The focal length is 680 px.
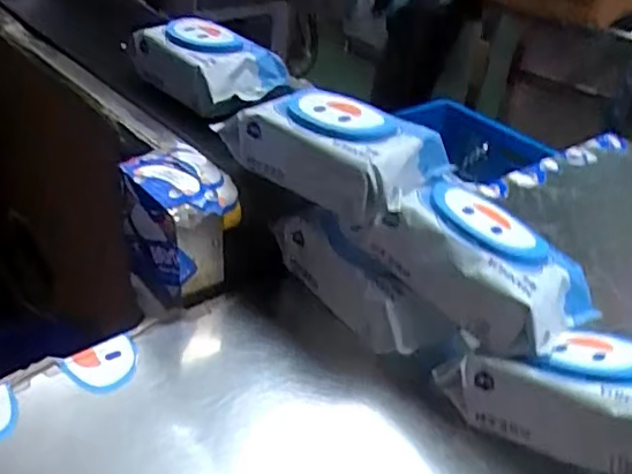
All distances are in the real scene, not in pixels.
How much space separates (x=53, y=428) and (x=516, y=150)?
1436mm

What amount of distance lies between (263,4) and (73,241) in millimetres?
543

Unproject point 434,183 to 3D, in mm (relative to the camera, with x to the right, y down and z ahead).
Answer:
(104, -47, 594)

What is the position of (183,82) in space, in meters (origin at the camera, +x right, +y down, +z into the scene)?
(-0.141, -0.165, 0.719)

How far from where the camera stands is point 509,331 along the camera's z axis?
529 millimetres

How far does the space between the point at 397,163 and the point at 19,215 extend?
3.448ft

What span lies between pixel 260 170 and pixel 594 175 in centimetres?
53.3

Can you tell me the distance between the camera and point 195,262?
619 millimetres

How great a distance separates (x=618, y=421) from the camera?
459mm

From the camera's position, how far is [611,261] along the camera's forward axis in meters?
0.79

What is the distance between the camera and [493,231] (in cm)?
54.7

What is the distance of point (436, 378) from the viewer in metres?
0.56

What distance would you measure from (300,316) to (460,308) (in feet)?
0.63

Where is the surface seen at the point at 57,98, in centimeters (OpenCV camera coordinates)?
(-33.2, -17.8, 86.7)

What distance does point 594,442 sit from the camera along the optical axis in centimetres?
47.7

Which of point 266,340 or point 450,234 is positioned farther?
point 266,340

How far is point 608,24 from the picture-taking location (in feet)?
6.46

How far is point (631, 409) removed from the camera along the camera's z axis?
45.2cm

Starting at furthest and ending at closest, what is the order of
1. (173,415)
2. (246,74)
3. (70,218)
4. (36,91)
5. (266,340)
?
(70,218) → (36,91) → (246,74) → (266,340) → (173,415)

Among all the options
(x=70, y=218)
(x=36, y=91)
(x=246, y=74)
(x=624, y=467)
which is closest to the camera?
(x=624, y=467)

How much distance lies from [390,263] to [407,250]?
24 millimetres

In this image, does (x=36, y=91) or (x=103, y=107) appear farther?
(x=36, y=91)

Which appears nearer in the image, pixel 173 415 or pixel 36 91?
pixel 173 415
